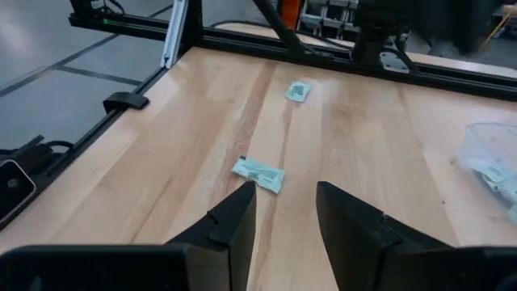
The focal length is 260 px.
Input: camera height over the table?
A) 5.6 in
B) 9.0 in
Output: B) 9.0 in
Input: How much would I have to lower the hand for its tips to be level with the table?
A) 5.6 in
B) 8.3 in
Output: A) 5.6 in
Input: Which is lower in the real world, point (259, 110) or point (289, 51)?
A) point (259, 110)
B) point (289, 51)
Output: A) point (259, 110)
